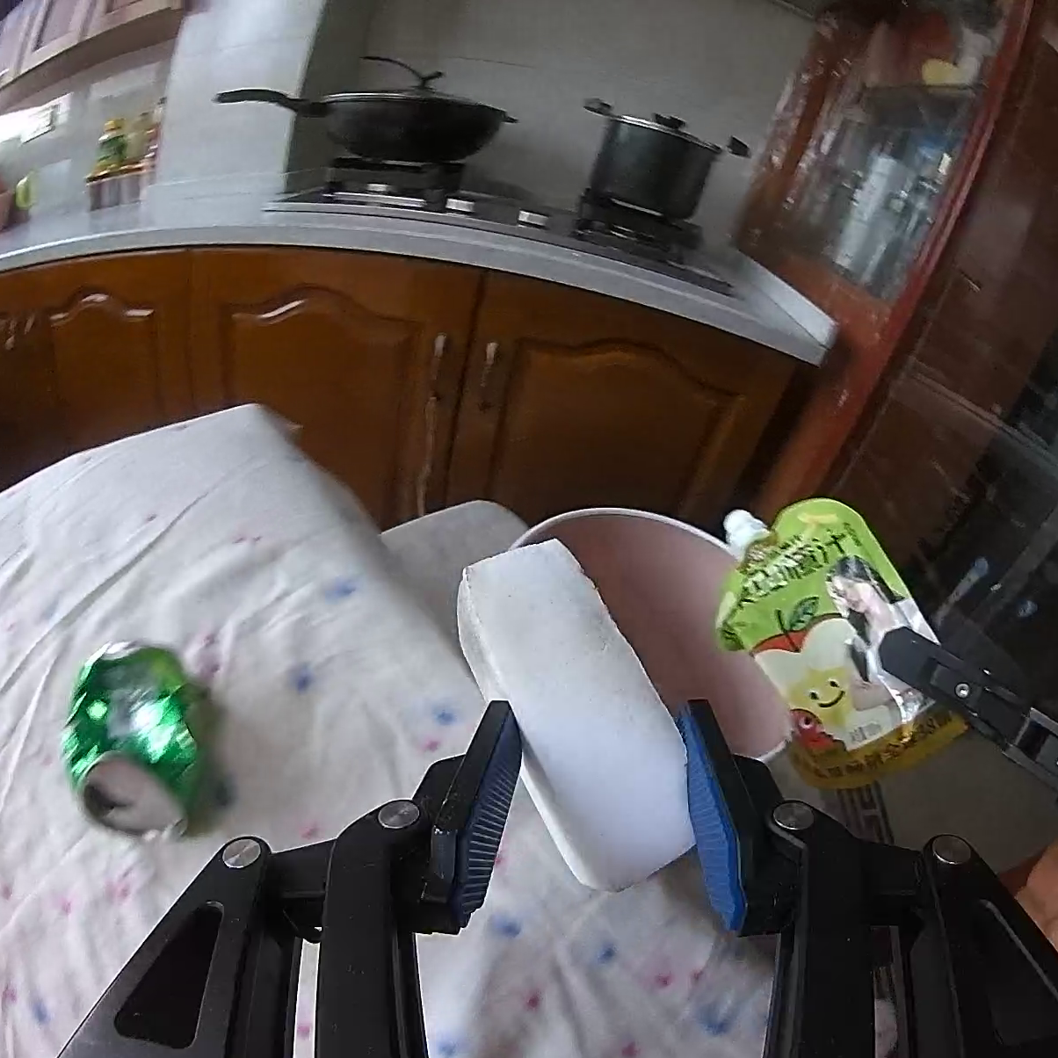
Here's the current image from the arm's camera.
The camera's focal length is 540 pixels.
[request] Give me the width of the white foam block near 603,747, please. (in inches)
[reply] 1.1 in.
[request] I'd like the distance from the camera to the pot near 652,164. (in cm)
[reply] 68.3 cm.
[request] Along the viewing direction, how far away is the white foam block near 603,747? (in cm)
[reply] 10.5 cm.
